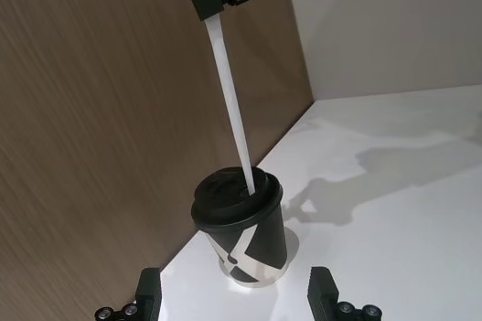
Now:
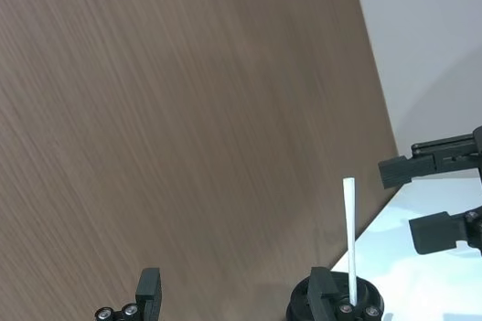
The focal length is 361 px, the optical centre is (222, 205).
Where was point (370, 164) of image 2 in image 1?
[281, 80]
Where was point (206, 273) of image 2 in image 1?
[109, 179]
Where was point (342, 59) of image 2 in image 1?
out of view
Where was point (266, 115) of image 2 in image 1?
[169, 12]
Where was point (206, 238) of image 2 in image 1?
[106, 141]
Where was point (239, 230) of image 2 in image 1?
[143, 135]
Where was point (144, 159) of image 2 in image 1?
[22, 44]
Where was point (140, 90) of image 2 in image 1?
out of view
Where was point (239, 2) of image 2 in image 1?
out of view
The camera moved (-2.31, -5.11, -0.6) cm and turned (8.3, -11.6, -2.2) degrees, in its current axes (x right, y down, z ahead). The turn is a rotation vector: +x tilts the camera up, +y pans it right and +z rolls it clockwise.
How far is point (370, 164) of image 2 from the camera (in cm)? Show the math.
Match in image 1: (281, 80)
Lens distortion: small
With the camera's turn undone = (281, 80) rotated by (-8.3, 11.6, 2.2) degrees = (360, 135)
Parallax in y = 135 - 164 = -29 px
Pixels from centre = 135 - 205 = -70 px
Depth = (focal length * move down - pixels from centre * move ahead) / parallax = (361 * (-5.11) - (-70) * (-0.6)) / (-29) = (-1844.71 - 42) / (-29) = -1886.71 / (-29) = 65.1 cm
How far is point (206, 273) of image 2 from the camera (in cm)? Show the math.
Match in image 1: (109, 179)
Lens distortion: small
With the camera's turn undone = (109, 179) rotated by (-8.3, 11.6, 2.2) degrees = (186, 229)
Parallax in y = 229 - 273 = -44 px
Pixels from centre = 229 - 205 = 24 px
Depth = (focal length * move down - pixels from centre * move ahead) / parallax = (361 * (-5.11) - 24 * (-0.6)) / (-44) = (-1844.71 - (-14.4)) / (-44) = -1830.31 / (-44) = 41.6 cm
